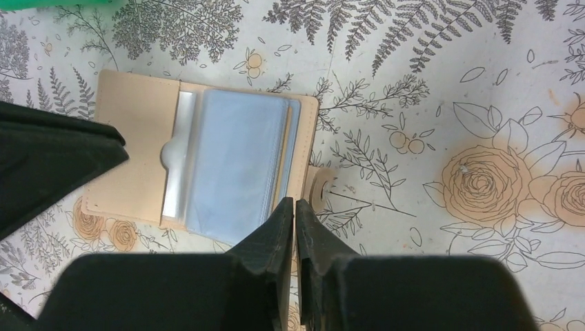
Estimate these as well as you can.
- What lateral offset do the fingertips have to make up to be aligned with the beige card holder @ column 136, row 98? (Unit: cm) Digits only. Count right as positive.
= -11.1
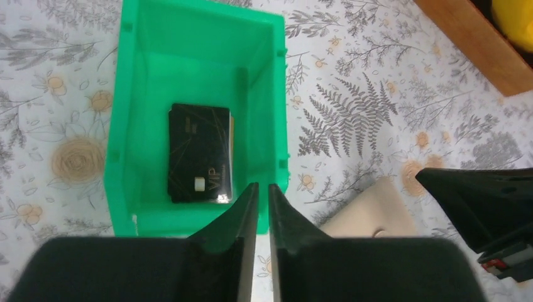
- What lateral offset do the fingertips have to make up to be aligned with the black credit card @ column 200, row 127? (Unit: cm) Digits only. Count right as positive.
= -6.1
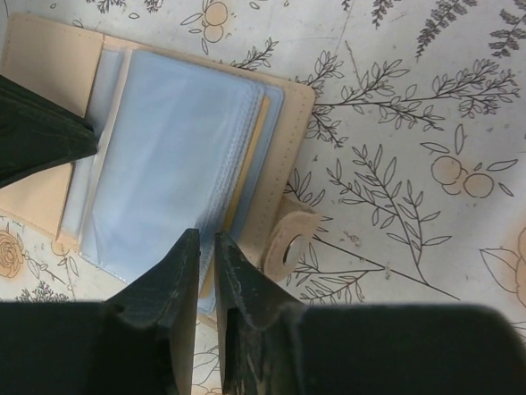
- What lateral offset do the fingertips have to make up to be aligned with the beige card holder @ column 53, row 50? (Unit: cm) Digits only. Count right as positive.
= -7.8
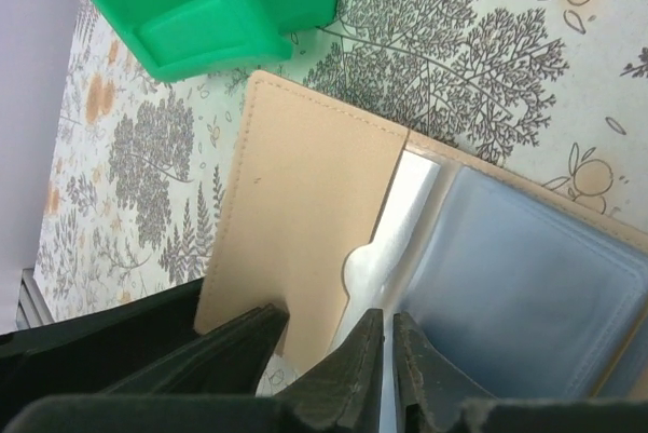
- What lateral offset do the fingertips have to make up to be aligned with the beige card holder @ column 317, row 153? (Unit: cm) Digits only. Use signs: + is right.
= -2.4
